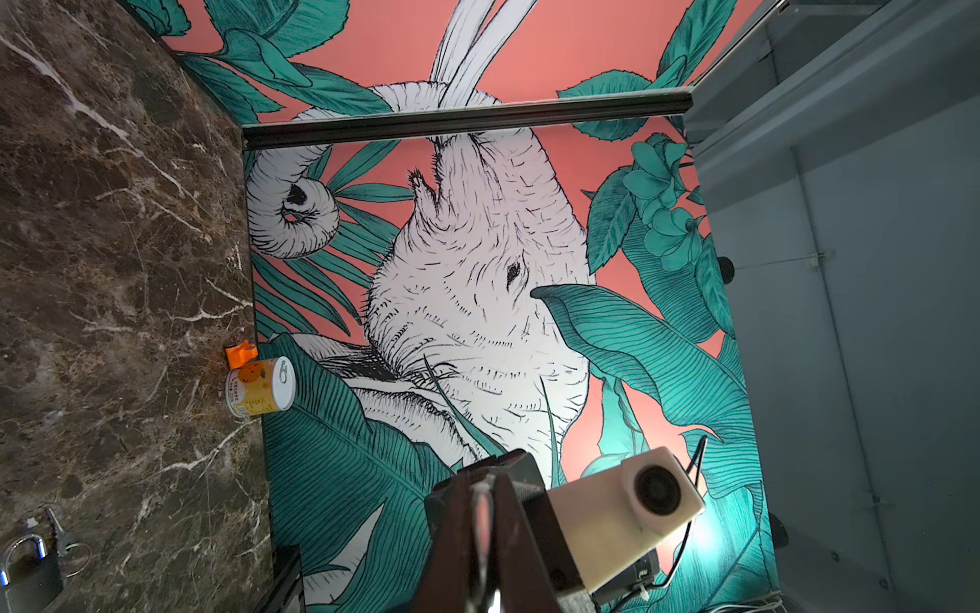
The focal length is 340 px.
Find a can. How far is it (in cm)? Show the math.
Position in the image: (260, 386)
Endpoints: (256, 361), (264, 413)
Size in pixels = sqrt((264 - 256)**2 + (413 - 361)**2) = 53 px
Actual size ~ 7.1 cm
Depth = focal length * actual size / size in pixels = 340 * 7.1 / 53 = 45.5 cm
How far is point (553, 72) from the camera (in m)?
0.67
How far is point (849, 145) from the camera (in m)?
2.05
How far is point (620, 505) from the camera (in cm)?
19.0
